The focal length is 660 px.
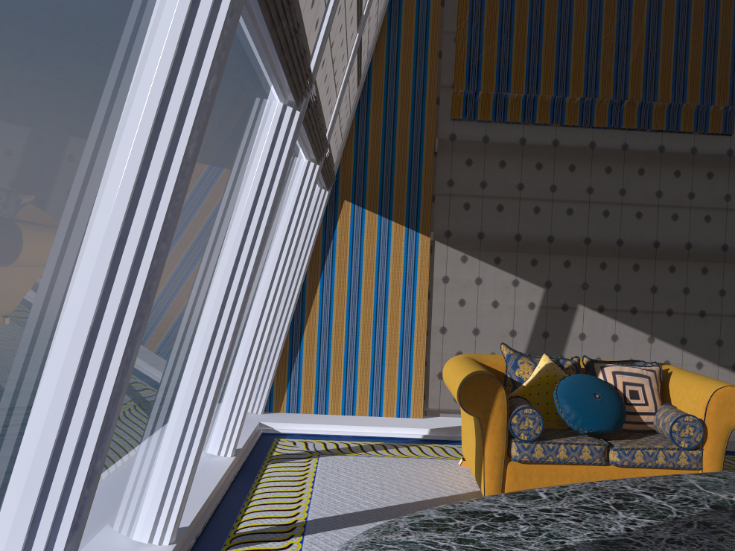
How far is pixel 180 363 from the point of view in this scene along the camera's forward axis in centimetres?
2139

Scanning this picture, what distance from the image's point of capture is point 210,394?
10.1ft

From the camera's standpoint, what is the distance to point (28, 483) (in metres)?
1.56

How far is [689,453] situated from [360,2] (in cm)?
350

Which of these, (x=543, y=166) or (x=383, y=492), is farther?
(x=543, y=166)

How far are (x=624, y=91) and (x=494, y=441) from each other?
372 cm

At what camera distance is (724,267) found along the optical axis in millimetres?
6203

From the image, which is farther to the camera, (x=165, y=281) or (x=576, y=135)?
(x=165, y=281)

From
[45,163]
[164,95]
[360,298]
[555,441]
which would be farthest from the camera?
[45,163]

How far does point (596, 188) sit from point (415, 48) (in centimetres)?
215

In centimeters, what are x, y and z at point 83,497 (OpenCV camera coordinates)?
(-69, 54, 161)

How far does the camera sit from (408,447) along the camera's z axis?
5.37m

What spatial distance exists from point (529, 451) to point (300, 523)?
1446mm

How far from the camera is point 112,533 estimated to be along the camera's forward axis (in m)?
6.06

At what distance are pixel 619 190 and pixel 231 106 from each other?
18486 mm

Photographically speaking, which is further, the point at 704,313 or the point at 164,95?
the point at 704,313

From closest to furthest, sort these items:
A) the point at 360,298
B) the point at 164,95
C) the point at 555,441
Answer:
the point at 164,95, the point at 555,441, the point at 360,298

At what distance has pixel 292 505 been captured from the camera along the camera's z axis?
391cm

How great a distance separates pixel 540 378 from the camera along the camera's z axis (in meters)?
4.40

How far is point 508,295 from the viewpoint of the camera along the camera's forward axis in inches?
243

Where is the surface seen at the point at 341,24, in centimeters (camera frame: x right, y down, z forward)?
(-15, -141, 373)

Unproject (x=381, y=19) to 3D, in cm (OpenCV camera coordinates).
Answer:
(13, -233, 607)

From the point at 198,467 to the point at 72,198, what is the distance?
50.2 ft
